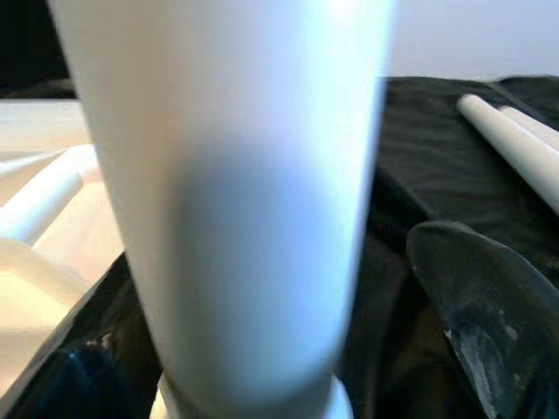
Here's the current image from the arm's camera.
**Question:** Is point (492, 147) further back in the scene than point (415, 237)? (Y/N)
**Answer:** Y

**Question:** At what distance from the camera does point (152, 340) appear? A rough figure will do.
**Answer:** about 6 cm

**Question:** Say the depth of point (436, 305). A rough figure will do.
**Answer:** about 8 cm

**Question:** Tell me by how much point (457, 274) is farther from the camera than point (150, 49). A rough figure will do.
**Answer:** about 3 cm

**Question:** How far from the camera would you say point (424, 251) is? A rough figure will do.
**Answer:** about 8 cm

